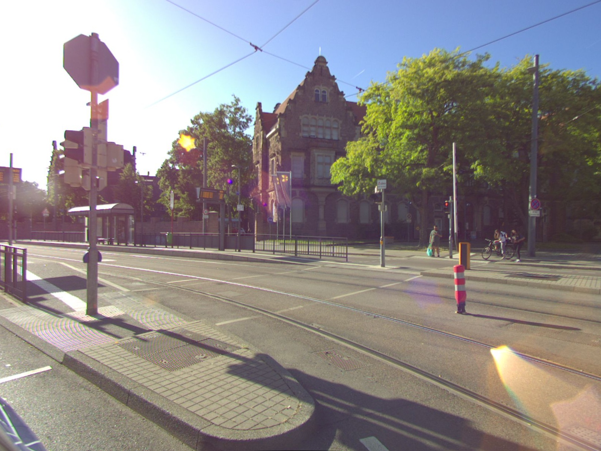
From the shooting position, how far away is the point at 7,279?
27.2 ft

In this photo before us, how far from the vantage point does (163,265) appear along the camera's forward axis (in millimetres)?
14646

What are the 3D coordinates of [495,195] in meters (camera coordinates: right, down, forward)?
(27.18, -4.02, 52.43)

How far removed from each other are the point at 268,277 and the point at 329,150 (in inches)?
1293

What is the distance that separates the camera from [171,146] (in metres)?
60.1

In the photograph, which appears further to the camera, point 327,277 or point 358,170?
point 358,170

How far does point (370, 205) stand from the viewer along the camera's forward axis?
4570 centimetres

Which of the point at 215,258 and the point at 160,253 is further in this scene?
the point at 160,253

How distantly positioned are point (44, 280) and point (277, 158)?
3432 cm

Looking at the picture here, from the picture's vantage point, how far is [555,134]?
23.6 metres

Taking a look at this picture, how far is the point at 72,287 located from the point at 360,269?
27.4 feet

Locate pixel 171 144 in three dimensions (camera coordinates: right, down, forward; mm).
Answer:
(-20698, -12707, 59992)

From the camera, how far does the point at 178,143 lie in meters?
62.1

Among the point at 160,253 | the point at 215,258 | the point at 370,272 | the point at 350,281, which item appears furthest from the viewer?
the point at 160,253

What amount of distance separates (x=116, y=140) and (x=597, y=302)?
9260 mm

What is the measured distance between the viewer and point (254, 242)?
1994cm

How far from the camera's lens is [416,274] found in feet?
37.1

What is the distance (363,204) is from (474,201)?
16.4 meters

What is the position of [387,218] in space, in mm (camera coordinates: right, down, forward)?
(10907, -852, 46743)

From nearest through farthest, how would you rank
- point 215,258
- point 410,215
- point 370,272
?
1. point 370,272
2. point 215,258
3. point 410,215

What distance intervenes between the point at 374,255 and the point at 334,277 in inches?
399

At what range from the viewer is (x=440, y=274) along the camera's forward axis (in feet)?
36.4

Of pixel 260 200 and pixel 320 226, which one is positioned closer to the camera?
pixel 320 226
